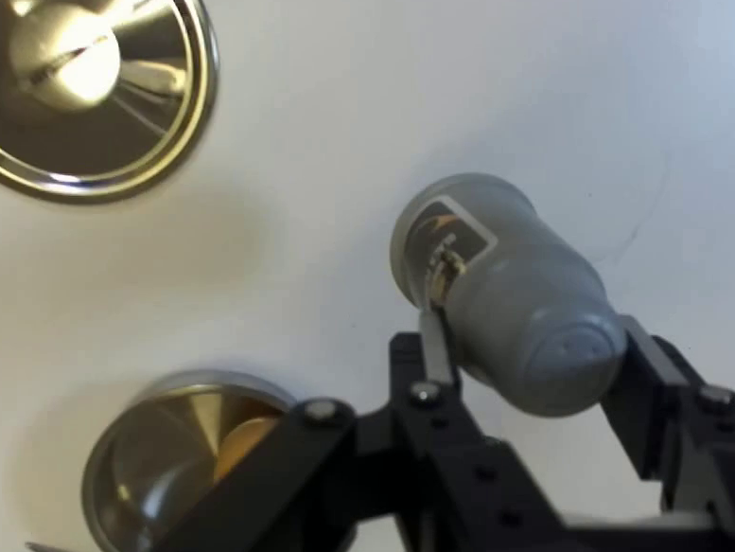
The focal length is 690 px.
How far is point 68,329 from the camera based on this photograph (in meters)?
0.273

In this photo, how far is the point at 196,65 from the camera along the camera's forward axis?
0.802 ft

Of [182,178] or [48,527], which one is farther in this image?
[48,527]

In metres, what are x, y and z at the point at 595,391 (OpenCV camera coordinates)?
(0.050, 0.025, 0.149)

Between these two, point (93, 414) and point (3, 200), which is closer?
point (3, 200)

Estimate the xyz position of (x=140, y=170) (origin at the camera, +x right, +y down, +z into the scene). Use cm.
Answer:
(-8.1, -3.8, 25.3)

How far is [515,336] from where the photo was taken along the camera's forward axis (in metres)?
0.145

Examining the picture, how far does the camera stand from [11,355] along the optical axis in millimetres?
274

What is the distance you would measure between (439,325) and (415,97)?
0.125m

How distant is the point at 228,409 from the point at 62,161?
0.110 meters

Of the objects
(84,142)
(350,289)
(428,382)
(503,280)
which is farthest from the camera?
(350,289)

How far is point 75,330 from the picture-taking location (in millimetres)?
273

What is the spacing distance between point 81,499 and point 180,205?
0.409 feet

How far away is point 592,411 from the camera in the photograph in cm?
30.5

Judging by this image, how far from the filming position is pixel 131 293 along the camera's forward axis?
0.888ft

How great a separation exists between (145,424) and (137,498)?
3.6 cm

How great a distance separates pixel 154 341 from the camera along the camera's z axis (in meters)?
0.277

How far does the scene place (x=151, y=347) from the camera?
0.278 meters

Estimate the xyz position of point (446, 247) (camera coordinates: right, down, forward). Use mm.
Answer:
(21, -7, 180)

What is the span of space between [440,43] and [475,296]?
130mm

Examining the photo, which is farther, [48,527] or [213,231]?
[48,527]

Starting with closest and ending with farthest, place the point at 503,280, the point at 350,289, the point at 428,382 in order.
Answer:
the point at 428,382
the point at 503,280
the point at 350,289

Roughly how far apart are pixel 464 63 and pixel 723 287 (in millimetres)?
148
